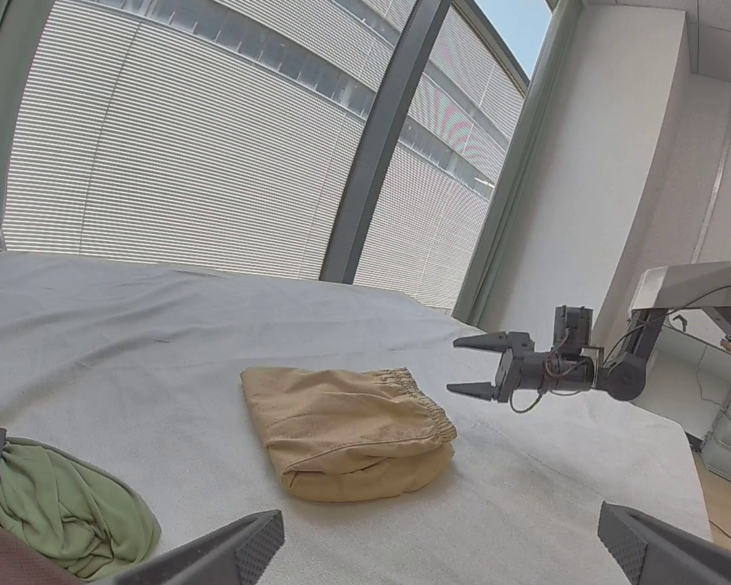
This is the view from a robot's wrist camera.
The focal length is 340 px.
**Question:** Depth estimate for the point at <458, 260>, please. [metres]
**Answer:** 2.23

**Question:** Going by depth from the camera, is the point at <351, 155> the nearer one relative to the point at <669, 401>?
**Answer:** yes

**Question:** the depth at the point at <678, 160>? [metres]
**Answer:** 1.91

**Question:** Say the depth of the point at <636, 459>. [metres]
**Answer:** 0.51

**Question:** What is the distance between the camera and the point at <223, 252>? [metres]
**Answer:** 1.31

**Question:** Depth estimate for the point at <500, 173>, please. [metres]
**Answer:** 2.04

